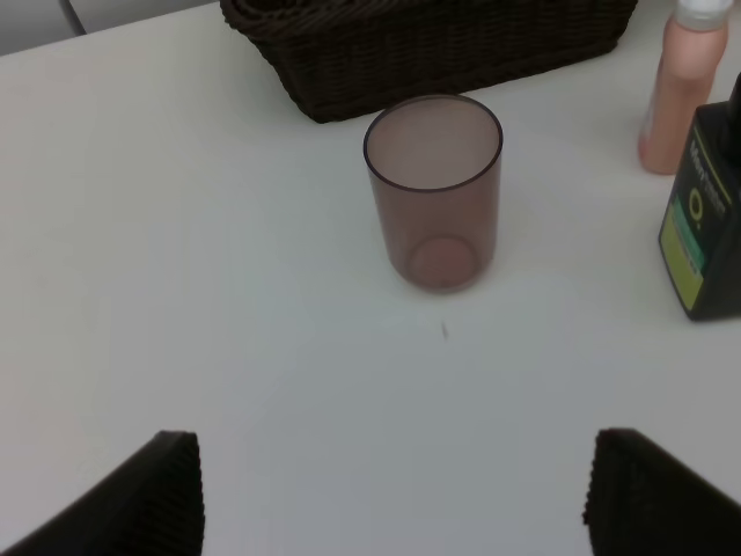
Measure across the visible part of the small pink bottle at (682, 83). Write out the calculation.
True size ~ 2.9 cm
Endpoints: (655, 77), (710, 90)
Apparent size = sqrt((710 - 655)**2 + (90 - 77)**2) = 57 px
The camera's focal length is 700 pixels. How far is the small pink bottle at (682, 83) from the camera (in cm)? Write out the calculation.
Distance = focal length * true size / apparent size = 700 * 2.9 / 57 = 35.6 cm
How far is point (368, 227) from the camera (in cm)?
43.2
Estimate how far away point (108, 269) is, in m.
0.428
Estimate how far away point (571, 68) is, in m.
0.499
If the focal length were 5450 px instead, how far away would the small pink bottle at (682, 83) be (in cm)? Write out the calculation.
Distance = focal length * true size / apparent size = 5450 * 2.9 / 57 = 277.3 cm
